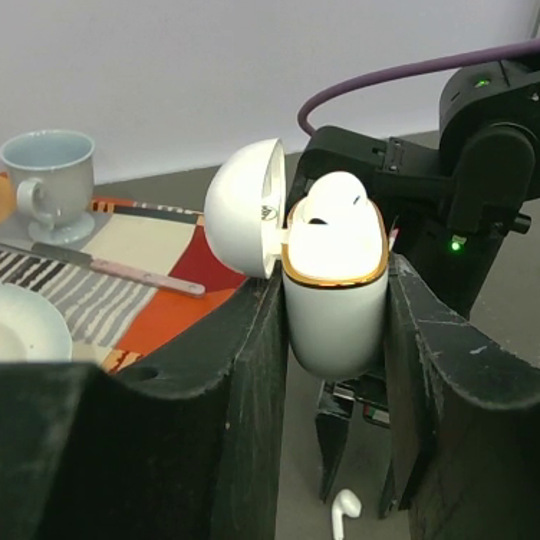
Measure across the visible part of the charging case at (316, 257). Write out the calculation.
True size ≈ 5.1 cm
Edges: (235, 154), (381, 340)
Size in pixels = √((381 − 235)² + (340 − 154)²) = 236 px
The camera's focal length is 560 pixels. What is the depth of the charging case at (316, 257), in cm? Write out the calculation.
Distance from the camera = focal length × true size ÷ size in pixels = 560 × 5.1 ÷ 236 = 12.1 cm
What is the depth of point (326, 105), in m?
0.842
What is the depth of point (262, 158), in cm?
12.6
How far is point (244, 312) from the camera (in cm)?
10.4
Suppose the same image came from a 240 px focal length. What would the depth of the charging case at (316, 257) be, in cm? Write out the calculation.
Distance from the camera = focal length × true size ÷ size in pixels = 240 × 5.1 ÷ 236 = 5.2 cm
